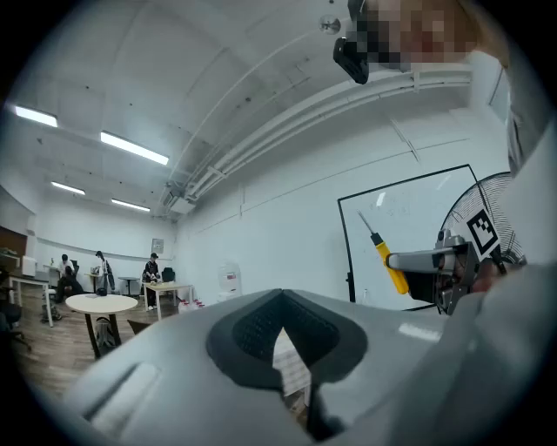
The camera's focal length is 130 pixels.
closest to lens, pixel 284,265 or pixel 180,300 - Pixel 284,265
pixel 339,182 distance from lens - 4.3 feet
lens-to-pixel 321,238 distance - 4.3 feet
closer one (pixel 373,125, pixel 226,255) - Pixel 373,125
